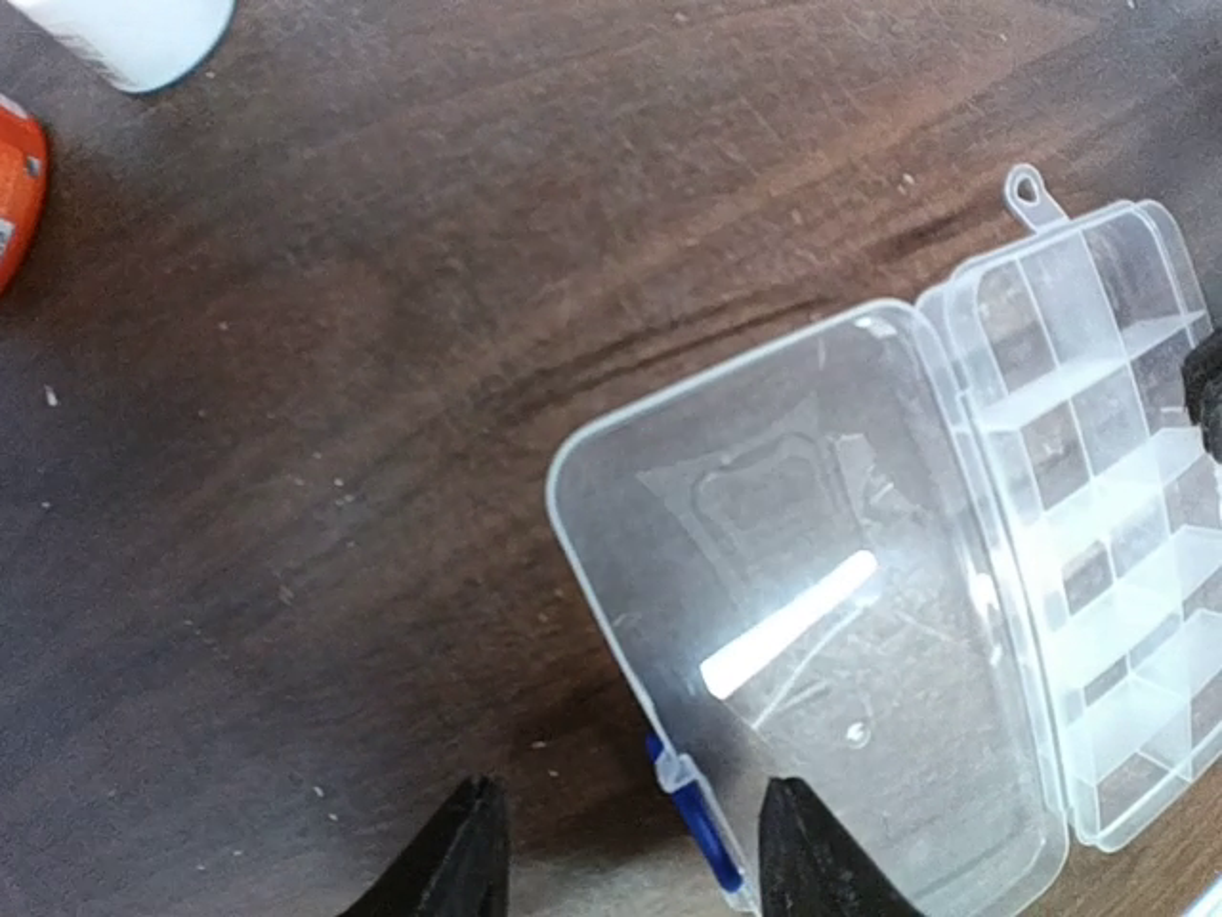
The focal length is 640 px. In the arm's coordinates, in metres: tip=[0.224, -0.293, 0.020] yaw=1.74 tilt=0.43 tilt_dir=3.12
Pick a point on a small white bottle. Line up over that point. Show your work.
Small white bottle: pixel (142, 42)
Spot straight below the gripper: (629, 779)
Offset right in the picture: about -0.103 m
Offset up in the picture: about 0.143 m
Picture right, in the arm's axes = (cos(yaw), sin(yaw)) = (cos(1.74), sin(1.74)) = (-0.168, 0.986)
Picture up, in the arm's axes = (-sin(yaw), cos(yaw)) = (-0.986, -0.168)
Move = offset right * picture right + offset up * picture up = -0.103 * (-0.168, 0.986) + 0.143 * (-0.986, -0.168) = (-0.124, -0.126) m
Target = tip + move = (0.224, -0.293) + (-0.124, -0.126) = (0.100, -0.419) m
Length of the move = sqrt((-0.124)^2 + (-0.126)^2) = 0.177 m
Lined up before moving (within 0.02 m)? 0.177 >= 0.02, so no
